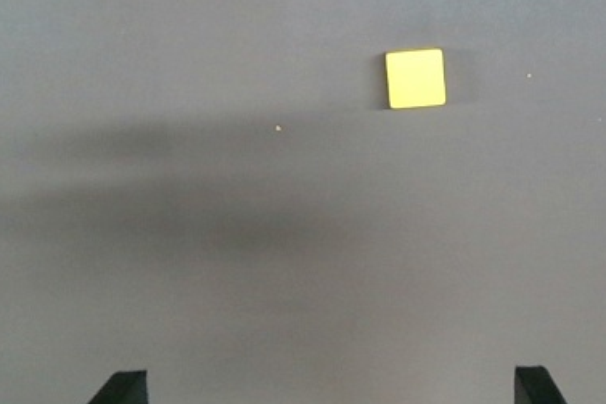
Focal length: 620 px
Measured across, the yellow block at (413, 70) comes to 2.0 inches.
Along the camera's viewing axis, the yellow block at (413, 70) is 21.8 inches out.
